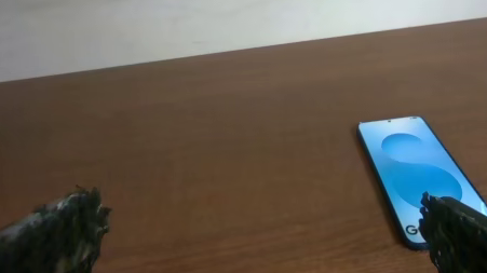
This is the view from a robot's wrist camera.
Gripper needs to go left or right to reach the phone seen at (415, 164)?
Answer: Right
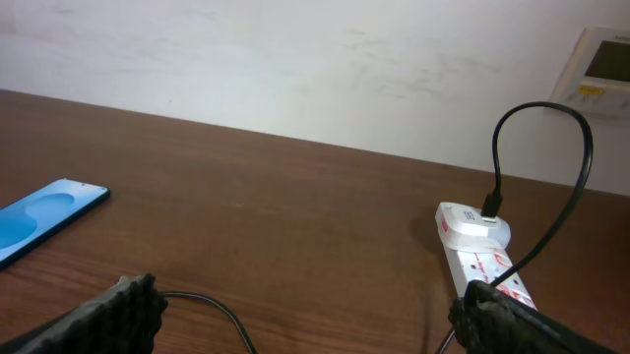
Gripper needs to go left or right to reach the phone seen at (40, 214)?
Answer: Left
